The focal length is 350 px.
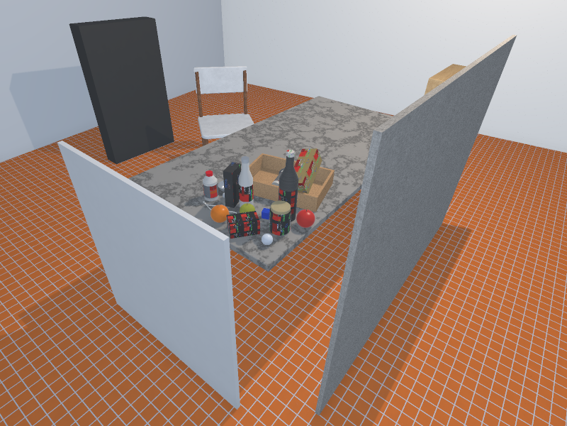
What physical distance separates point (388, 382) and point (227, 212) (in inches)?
42.80

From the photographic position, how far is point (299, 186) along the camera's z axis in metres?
1.465

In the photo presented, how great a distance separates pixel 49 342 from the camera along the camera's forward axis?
1.710 m

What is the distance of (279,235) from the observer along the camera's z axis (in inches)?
53.20

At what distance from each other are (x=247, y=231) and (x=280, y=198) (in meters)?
0.185

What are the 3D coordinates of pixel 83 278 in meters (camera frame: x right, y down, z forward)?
(-1.179, 0.386, 2.047)

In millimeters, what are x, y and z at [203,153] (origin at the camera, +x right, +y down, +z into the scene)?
(-438, -326, 1892)

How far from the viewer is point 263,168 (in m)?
1.775

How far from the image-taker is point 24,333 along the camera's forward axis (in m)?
1.744

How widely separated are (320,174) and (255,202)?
0.363 metres

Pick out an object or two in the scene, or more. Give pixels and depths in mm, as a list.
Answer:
- box (232,184): 1423 mm
- bottle (289,184): 1321 mm
- jar (280,218): 1302 mm

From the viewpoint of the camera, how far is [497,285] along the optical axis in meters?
2.147

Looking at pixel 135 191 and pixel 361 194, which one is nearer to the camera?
pixel 361 194

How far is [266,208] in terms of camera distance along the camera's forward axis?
1448 mm

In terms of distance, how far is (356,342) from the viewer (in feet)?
5.016

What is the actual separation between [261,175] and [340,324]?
85.5cm

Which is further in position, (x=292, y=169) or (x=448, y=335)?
(x=448, y=335)

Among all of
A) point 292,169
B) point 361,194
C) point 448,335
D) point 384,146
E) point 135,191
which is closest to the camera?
point 384,146
